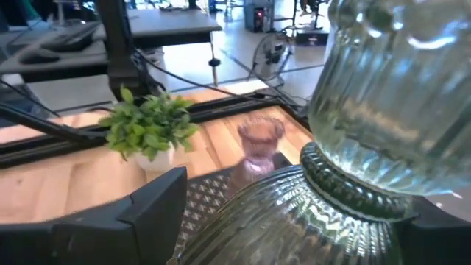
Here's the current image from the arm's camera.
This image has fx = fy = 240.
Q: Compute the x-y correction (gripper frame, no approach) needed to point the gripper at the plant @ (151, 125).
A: Left 0.149 meters and down 0.071 meters.
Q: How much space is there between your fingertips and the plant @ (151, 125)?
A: 0.327 meters.
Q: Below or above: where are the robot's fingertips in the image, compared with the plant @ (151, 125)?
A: Below.
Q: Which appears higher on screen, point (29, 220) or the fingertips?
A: The fingertips.
